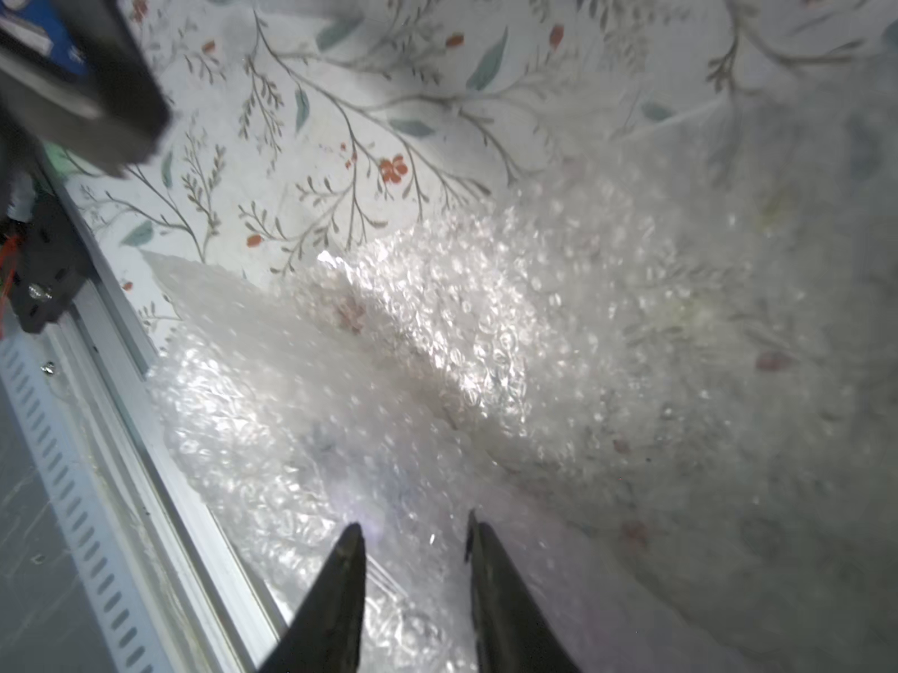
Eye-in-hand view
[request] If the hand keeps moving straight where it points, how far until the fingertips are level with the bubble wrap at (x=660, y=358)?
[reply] 6.7 centimetres
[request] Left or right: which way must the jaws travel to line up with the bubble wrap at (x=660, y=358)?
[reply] right
